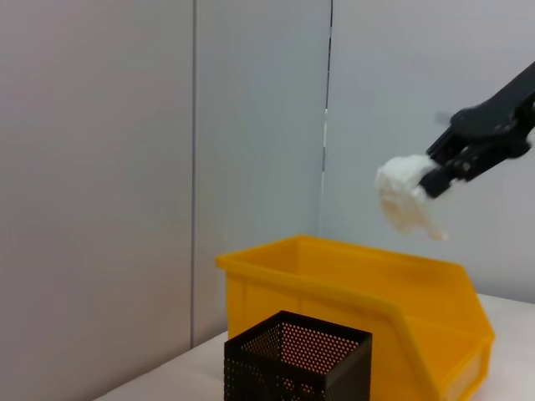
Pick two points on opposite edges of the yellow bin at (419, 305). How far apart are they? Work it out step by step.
Actual size ~ 23.7 cm
Opposite edges: (227, 297), (491, 346)
Apparent size = sqrt((491 - 227)**2 + (346 - 297)**2) = 269 px
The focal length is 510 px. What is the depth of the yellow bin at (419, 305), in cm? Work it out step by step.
Depth = focal length * actual size / apparent size = 510 * 23.7 / 269 = 44.9 cm
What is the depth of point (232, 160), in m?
0.619
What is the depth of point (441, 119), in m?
0.800
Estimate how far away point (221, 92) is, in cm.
58.0
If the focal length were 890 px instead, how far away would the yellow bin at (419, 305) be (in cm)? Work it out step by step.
Depth = focal length * actual size / apparent size = 890 * 23.7 / 269 = 78.4 cm
